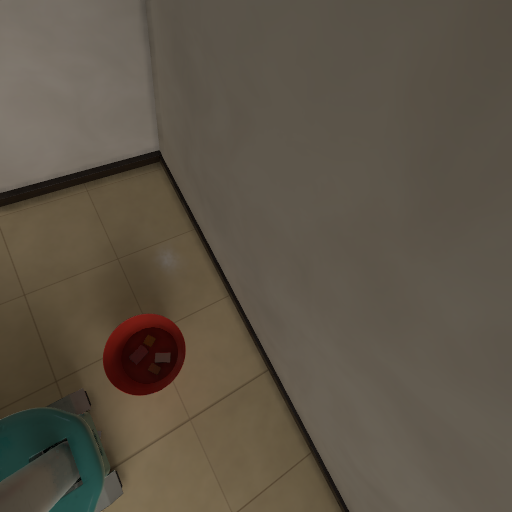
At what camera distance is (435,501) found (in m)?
0.828

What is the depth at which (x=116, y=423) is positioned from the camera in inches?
59.30

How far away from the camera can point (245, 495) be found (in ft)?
5.016

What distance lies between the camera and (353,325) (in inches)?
32.81

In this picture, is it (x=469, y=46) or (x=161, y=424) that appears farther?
(x=161, y=424)

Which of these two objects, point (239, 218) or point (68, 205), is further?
point (68, 205)

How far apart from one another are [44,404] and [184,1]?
181.5cm

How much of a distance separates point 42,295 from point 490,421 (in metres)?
1.933

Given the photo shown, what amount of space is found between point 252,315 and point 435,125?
4.500 feet

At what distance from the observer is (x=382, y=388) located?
2.733ft

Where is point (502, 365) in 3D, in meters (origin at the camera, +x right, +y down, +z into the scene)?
(0.412, 0.183, 0.496)

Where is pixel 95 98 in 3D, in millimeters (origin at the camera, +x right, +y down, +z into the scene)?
(-794, -779, 1470)

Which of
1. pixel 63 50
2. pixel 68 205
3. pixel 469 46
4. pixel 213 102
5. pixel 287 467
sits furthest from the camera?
pixel 68 205

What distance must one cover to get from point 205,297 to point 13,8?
1468 mm

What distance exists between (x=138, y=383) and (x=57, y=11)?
5.375ft

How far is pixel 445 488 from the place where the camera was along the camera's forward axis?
76.5 centimetres

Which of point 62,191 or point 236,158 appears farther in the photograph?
point 62,191

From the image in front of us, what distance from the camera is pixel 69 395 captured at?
1374 millimetres

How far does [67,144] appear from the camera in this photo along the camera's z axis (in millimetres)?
1626

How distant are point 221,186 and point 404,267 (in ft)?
2.918

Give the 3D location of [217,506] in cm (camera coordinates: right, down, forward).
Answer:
(-19.3, 125.3, 148.6)

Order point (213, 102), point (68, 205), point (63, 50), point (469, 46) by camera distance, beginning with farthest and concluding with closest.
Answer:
point (68, 205), point (63, 50), point (213, 102), point (469, 46)

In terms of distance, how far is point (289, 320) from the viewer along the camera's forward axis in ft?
4.026
